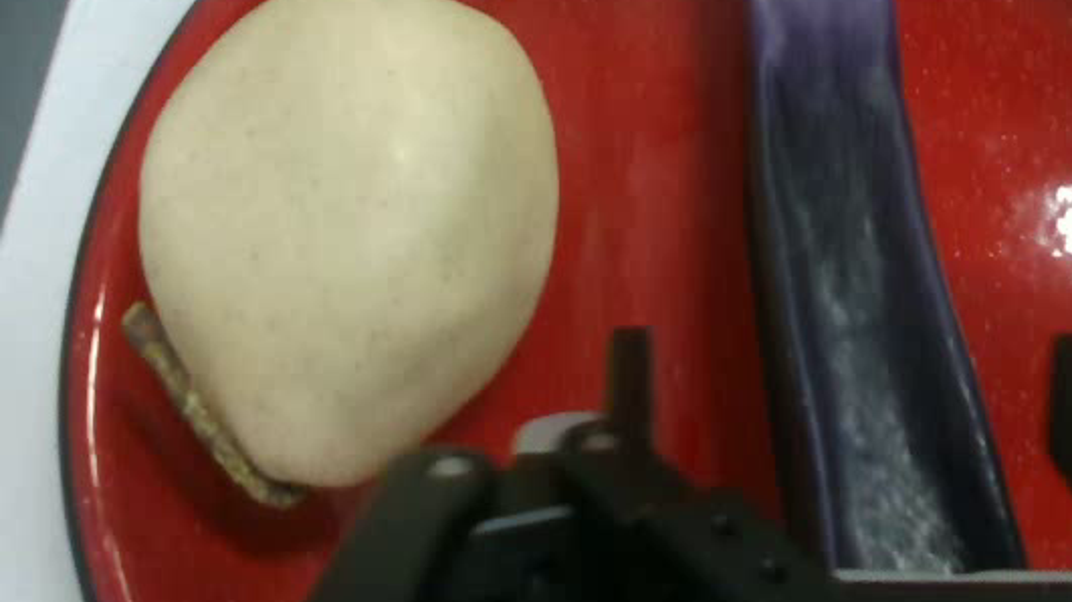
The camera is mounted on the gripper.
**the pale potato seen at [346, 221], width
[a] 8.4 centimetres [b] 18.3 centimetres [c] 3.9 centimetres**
a

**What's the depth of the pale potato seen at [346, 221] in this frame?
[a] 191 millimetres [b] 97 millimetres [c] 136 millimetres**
a

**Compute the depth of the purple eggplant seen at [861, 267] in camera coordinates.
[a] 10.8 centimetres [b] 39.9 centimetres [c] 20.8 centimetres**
c

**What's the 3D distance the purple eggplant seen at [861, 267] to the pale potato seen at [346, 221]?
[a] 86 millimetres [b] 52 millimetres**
a

